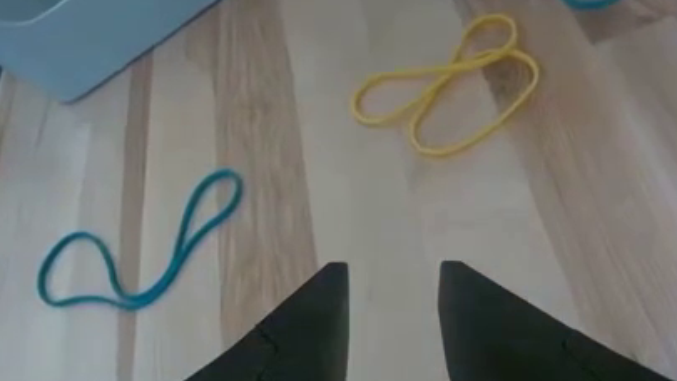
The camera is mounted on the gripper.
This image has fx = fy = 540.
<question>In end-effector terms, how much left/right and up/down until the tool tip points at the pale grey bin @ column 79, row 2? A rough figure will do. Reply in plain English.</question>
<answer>Shift 16 cm to the left and 5 cm up.</answer>
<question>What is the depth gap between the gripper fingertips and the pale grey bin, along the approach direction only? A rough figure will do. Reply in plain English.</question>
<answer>Still 22 cm.</answer>
